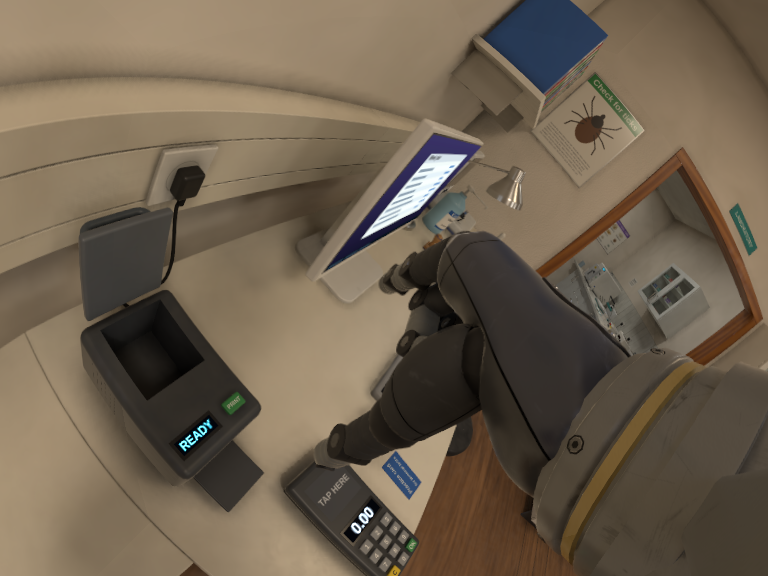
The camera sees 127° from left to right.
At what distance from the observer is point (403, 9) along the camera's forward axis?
0.495 m

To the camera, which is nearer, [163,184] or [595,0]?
[163,184]

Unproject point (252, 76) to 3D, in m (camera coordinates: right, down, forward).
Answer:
(-0.192, -0.309, 0.414)

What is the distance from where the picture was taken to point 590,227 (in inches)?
66.31

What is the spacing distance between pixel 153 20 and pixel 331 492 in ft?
2.039

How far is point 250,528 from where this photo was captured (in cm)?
35.7

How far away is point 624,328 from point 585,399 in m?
5.078

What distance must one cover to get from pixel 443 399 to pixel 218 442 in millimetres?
320

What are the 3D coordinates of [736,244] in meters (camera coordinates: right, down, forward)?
(2.122, -0.262, 1.293)

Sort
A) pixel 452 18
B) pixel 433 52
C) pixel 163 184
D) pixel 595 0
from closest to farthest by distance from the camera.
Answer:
pixel 163 184 → pixel 452 18 → pixel 433 52 → pixel 595 0

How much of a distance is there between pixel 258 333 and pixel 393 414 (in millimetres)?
508

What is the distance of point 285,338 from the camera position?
1.976 feet

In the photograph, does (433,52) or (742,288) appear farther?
(742,288)

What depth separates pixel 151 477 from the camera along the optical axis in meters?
0.314

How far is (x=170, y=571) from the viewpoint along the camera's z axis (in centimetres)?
25.2

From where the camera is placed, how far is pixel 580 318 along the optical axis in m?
0.081

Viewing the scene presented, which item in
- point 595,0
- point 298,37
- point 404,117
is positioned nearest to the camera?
point 298,37

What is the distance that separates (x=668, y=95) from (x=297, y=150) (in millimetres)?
2000

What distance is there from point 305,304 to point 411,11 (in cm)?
62.7

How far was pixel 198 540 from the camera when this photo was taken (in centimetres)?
30.2

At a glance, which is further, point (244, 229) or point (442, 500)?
point (442, 500)

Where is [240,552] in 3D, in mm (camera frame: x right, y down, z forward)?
(-184, 339, 325)

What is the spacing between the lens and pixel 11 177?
0.157 metres
